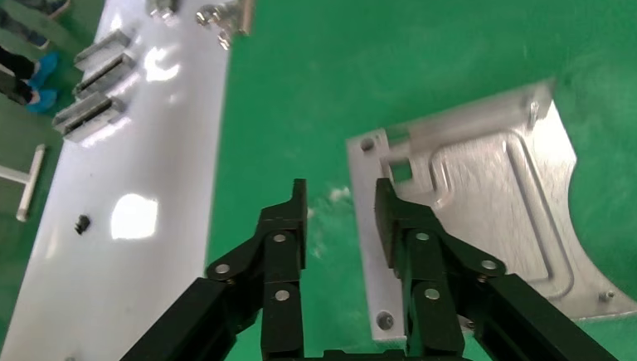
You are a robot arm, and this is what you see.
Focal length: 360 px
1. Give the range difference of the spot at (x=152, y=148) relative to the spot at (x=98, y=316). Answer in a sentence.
The depth offset of the spot at (x=152, y=148) relative to the spot at (x=98, y=316) is 8.3 cm.
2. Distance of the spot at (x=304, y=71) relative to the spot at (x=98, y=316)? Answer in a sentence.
The distance from the spot at (x=98, y=316) to the spot at (x=304, y=71) is 38.9 cm.
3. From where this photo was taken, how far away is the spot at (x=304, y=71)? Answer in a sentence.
The spot at (x=304, y=71) lies at roughly 29.0 cm from the camera.
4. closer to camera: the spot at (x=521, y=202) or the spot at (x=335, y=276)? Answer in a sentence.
For the spot at (x=521, y=202) versus the spot at (x=335, y=276), closer to the camera is the spot at (x=521, y=202).
